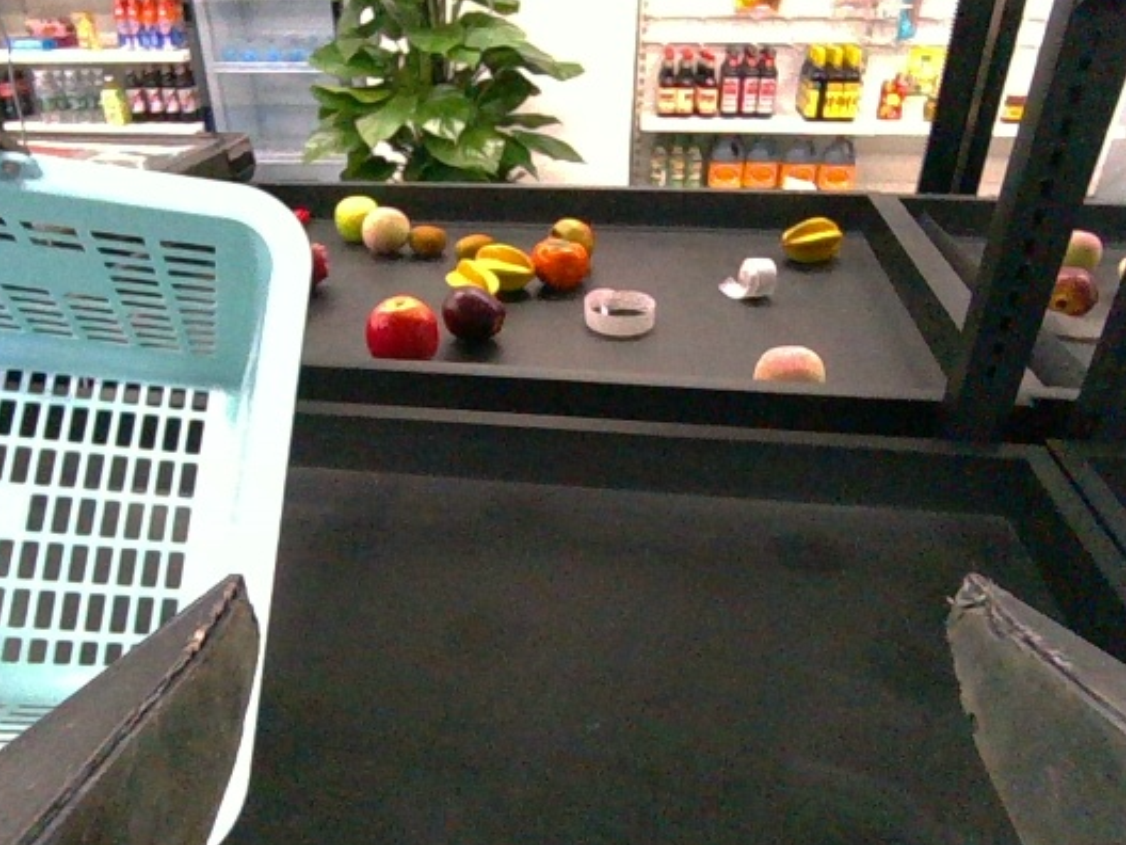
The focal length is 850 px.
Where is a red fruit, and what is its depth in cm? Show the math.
Pixel: (401, 325)
Endpoints: (367, 327), (438, 327)
Span in the image = 438 - 367 = 71 px
Physical span ≈ 9.1 cm
Distance = focal length × physical span / span in the image = 850 × 9.1 / 71 = 108.9 cm
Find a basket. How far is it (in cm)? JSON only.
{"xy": [67, 340], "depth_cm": 45.2}
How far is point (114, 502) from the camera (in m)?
0.483
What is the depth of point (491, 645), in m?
0.681
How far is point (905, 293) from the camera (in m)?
1.243
